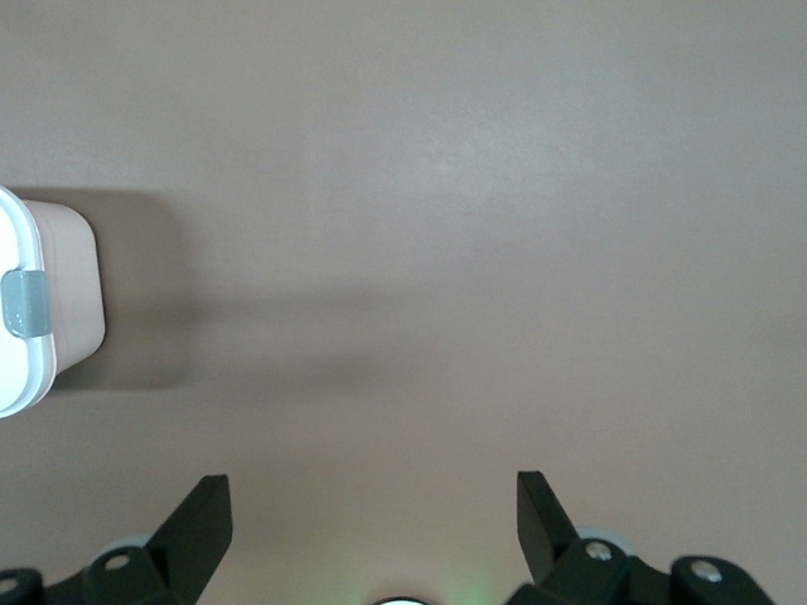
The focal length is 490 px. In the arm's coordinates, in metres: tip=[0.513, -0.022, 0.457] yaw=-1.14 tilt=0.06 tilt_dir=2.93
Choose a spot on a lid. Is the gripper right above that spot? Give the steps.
Lid: pixel (27, 337)
Spot straight below the gripper: (407, 293)
Error right in the image ≈ -0.325 m
Error up in the image ≈ -0.007 m
Image right, in the arm's axes = (cos(yaw), sin(yaw)) = (cos(-1.14), sin(-1.14)) = (0.418, -0.909)
Image up, in the arm's axes = (-sin(yaw), cos(yaw)) = (0.909, 0.418)
Move = error right · image right + error up · image up = -0.325 · (0.418, -0.909) + (-0.007) · (0.909, 0.418) = (-0.142, 0.292) m
New position = tip + move = (0.513, -0.022) + (-0.142, 0.292) = (0.371, 0.270) m
Length of the move = √((-0.142)² + 0.292²) = 0.325 m
Lined up (within 0.02 m)? 0.325 ≥ 0.02, so no
